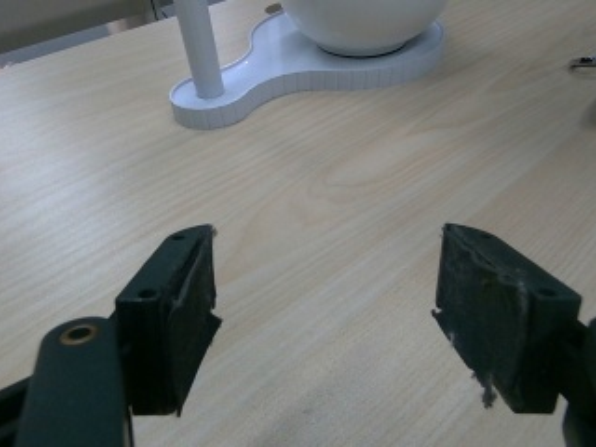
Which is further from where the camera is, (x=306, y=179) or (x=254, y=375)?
(x=306, y=179)

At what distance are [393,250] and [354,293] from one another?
32 mm

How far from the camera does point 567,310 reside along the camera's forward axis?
0.07 m

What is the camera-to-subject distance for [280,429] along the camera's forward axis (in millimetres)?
136

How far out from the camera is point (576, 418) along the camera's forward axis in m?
0.06

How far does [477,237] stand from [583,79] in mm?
292

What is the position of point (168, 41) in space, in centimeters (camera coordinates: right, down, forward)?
(-12.9, -18.1, 40.1)

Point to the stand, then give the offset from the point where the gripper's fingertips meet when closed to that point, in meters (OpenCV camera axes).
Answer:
(272, 79), offset (-0.027, -0.113, 0.181)

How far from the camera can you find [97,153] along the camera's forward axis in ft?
0.86

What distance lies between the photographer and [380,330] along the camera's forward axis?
0.16m

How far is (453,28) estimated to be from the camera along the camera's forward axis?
0.38 metres

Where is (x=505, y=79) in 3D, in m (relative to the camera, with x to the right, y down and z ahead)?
(0.157, -0.109, 0.306)

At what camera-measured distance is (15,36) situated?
3.984 feet

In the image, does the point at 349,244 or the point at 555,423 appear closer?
the point at 555,423

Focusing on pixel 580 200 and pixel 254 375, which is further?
pixel 580 200

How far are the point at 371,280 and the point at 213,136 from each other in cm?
15.2

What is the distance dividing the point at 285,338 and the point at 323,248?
50 millimetres

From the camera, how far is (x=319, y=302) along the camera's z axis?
6.78 inches
